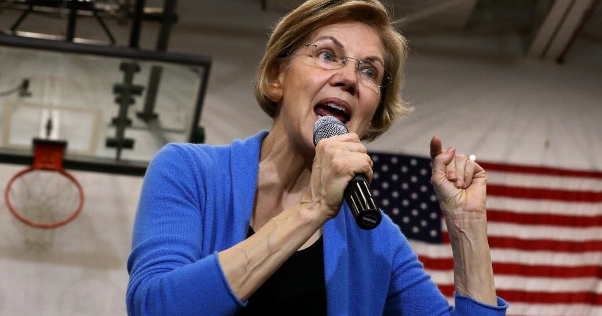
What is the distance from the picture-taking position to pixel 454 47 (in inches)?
314

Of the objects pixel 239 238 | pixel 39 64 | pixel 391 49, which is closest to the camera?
pixel 239 238

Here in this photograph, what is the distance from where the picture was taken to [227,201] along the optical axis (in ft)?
5.22

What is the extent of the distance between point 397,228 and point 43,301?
522 centimetres

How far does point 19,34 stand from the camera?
6.65 m

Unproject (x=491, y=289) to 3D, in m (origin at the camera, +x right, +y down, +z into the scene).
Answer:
(0.39, 0.27, 1.68)

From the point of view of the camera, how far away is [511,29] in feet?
27.0

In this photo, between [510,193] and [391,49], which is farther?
[510,193]

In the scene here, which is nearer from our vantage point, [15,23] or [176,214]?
[176,214]

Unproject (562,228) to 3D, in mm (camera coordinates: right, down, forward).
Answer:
(2355, 639, 7348)

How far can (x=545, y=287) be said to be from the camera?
7180mm

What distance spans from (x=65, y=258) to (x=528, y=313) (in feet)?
13.0

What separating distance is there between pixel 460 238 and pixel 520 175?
5959 mm

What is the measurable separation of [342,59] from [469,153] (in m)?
5.89

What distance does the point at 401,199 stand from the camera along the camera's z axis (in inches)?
281

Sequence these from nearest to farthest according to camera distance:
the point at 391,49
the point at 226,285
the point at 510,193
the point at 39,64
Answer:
1. the point at 226,285
2. the point at 391,49
3. the point at 39,64
4. the point at 510,193

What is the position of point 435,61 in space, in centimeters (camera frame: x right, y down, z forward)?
(131, -94, 789)

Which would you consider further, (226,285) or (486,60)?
(486,60)

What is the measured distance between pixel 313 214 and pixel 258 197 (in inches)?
15.2

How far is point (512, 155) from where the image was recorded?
7.56 m

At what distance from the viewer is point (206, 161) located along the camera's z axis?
162 centimetres

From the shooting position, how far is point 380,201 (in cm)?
712

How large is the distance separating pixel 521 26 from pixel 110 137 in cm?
444
